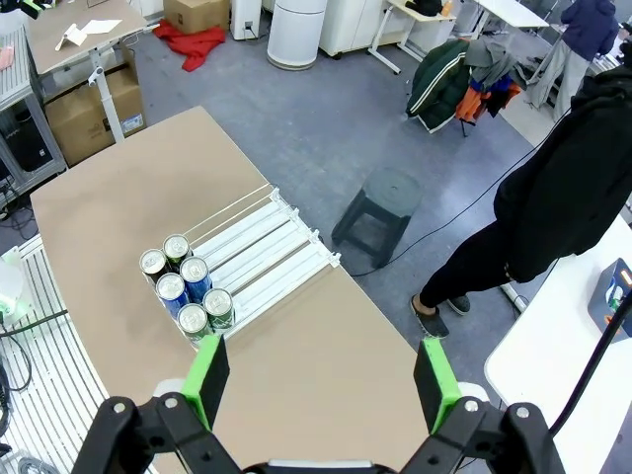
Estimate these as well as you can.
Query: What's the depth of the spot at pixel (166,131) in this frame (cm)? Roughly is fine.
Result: It's 94 centimeters away.
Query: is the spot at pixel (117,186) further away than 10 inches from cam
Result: yes
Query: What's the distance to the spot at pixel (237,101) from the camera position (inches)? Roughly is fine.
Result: It's roughly 89 inches from the lens.
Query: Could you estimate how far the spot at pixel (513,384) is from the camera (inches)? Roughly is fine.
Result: Estimated at 30 inches.
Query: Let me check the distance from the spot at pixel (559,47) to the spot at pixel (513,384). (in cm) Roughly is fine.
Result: Approximately 339 centimeters.
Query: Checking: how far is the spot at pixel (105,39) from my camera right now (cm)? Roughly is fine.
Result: Close to 125 centimeters.
